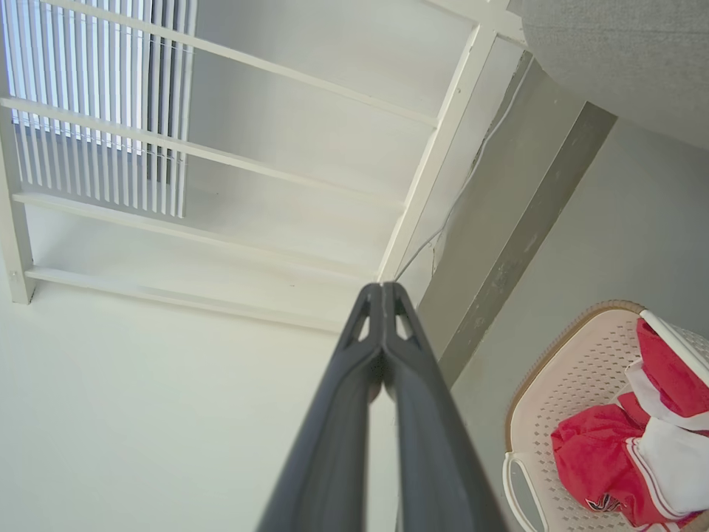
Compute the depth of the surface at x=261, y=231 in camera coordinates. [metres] 1.051m.
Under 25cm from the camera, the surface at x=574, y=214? Nope.
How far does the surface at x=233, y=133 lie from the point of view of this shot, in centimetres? 95.1cm.
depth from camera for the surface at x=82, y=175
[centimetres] 85.2cm.
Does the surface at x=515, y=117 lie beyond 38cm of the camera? Yep.
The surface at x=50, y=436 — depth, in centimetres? 81.5cm.
